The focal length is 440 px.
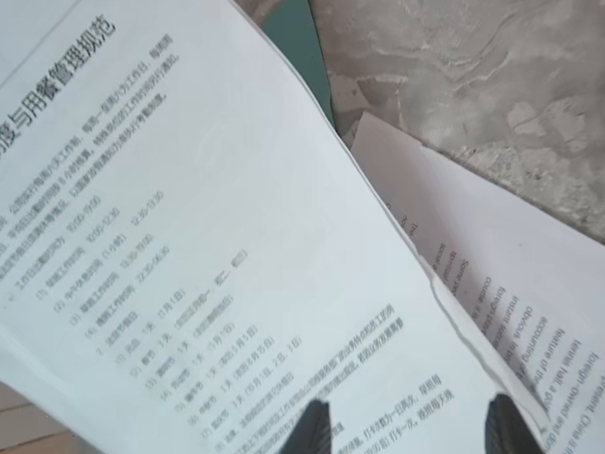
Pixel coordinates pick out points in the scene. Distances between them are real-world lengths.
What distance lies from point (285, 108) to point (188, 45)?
49mm

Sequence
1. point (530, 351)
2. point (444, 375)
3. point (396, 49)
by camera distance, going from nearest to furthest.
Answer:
1. point (530, 351)
2. point (444, 375)
3. point (396, 49)

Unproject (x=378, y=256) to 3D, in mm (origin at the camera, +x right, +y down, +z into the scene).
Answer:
(35, 12, 194)

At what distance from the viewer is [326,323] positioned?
211 mm

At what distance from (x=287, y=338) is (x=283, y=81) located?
4.39 inches

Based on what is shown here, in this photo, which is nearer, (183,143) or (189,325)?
(183,143)

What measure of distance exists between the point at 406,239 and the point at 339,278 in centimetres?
3.5

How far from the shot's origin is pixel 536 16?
146 millimetres

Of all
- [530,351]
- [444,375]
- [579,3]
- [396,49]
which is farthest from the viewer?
[396,49]

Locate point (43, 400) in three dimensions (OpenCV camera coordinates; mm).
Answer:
(-125, 79, 266)

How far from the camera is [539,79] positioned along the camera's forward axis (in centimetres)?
14.7

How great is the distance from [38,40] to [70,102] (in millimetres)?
28

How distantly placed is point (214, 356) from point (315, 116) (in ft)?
0.394

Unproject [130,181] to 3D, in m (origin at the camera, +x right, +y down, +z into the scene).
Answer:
(-0.075, -0.021, 0.223)

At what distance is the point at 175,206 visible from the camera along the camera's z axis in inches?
8.69

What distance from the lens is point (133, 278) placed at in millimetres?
235

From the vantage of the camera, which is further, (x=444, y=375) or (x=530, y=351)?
(x=444, y=375)

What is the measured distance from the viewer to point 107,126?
218 mm

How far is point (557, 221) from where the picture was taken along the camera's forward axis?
0.145m

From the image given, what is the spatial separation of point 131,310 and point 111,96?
0.095 m

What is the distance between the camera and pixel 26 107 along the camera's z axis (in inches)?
8.77

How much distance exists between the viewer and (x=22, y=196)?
23.4 cm
